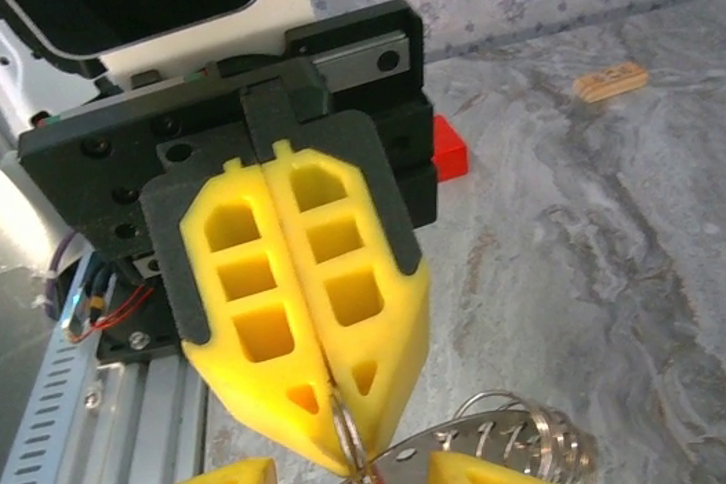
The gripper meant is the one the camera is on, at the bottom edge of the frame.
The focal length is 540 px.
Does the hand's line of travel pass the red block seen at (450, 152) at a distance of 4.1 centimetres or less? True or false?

false

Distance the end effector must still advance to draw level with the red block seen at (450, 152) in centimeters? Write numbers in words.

thirty-nine centimetres

